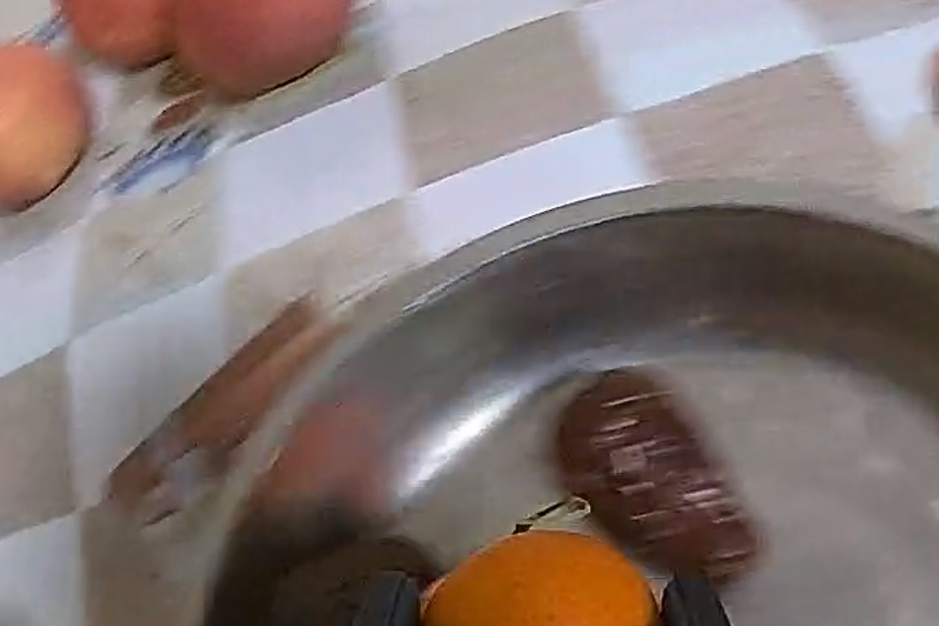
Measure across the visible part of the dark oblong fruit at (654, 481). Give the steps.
Physical size ≈ 5.4 cm
Opposite edges: (572, 394), (744, 577)
Size in the image = √((744 − 572)² + (577 − 394)²) = 251 px
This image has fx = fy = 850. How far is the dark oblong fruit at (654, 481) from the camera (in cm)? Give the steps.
Depth = focal length × physical size ÷ size in the image = 850 × 5.4 ÷ 251 = 18.3 cm
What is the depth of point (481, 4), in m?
0.290
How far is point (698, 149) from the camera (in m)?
0.227
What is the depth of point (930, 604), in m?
0.170
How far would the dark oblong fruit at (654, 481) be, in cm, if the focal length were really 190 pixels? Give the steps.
Depth = focal length × physical size ÷ size in the image = 190 × 5.4 ÷ 251 = 4.1 cm
